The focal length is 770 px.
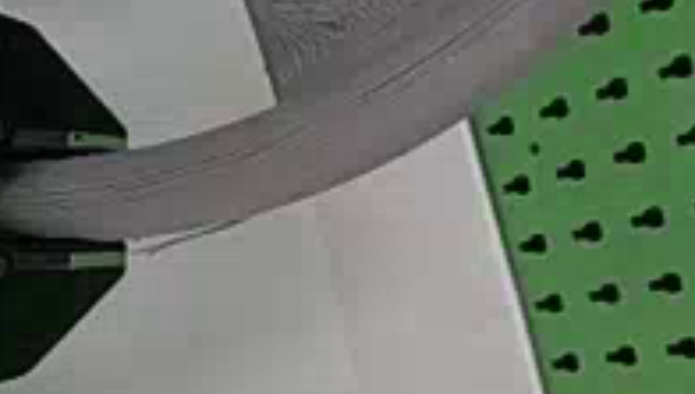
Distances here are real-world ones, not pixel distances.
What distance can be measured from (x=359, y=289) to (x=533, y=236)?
0.190 m

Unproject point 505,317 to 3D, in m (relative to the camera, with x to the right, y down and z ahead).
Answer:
(0.129, 0.098, 0.610)

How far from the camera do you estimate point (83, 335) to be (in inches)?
14.09

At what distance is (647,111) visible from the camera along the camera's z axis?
54.0 cm

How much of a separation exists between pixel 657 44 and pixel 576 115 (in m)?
0.081

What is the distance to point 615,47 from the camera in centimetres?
55.0

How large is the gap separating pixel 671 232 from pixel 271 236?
294 mm

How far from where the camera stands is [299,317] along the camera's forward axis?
45.1 centimetres

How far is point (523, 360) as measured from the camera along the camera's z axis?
0.615 metres

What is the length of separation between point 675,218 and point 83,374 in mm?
404

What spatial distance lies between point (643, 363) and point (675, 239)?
102mm

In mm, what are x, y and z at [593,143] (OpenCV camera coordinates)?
(189, -41, 570)

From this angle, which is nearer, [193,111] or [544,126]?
[193,111]

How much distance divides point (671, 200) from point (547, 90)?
0.129 metres

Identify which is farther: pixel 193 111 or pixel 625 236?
pixel 625 236

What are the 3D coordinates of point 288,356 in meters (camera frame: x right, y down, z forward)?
(-0.032, 0.090, 0.439)

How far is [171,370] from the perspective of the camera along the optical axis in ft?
1.256

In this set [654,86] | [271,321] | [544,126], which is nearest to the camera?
[271,321]

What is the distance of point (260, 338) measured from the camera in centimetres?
42.6

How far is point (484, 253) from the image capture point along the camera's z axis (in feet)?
1.996

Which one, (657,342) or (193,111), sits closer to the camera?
(193,111)

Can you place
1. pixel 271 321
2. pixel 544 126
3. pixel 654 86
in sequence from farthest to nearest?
pixel 544 126 → pixel 654 86 → pixel 271 321

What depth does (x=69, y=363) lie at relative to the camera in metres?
0.349
